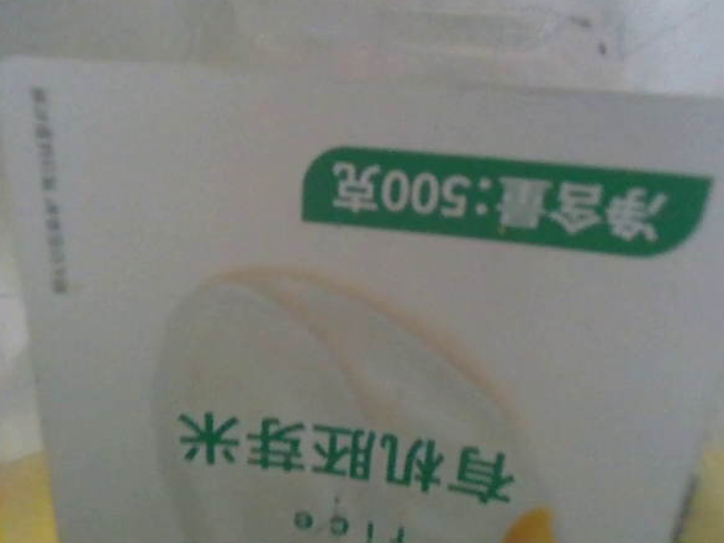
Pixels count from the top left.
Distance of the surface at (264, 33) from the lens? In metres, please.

0.086m

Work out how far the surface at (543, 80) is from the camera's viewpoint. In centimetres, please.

8.2cm

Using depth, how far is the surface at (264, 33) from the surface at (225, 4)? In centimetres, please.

0.9cm

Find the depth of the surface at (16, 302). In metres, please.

0.108m

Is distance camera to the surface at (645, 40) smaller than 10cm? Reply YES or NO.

YES

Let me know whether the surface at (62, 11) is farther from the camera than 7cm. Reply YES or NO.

YES

